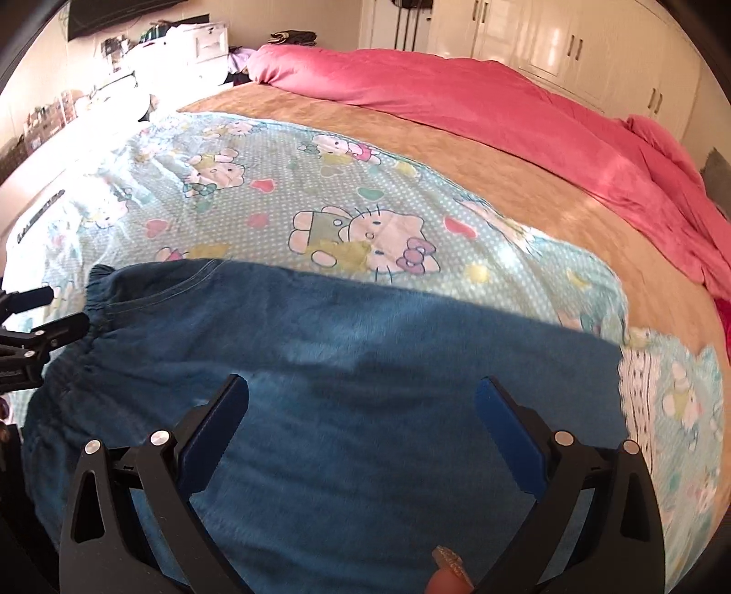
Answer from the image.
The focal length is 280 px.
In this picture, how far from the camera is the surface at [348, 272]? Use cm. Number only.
21.0
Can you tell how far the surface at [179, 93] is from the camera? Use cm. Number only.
90.0
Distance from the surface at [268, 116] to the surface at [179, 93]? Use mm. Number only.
1145
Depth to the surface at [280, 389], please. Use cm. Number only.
14.3
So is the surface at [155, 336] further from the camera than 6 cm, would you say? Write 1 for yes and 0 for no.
1
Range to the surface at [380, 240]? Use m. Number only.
0.232
